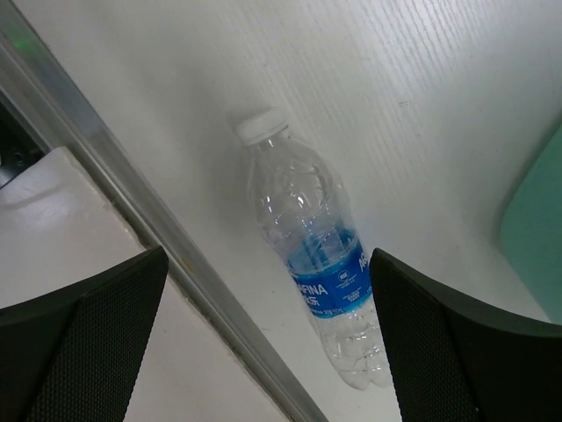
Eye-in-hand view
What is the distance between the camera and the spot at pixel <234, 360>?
about 35.5 cm
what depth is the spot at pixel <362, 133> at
about 24.5 cm
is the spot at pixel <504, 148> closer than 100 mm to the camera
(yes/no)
no
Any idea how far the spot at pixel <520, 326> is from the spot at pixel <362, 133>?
about 19.5 cm
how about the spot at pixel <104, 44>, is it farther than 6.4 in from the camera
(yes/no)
yes
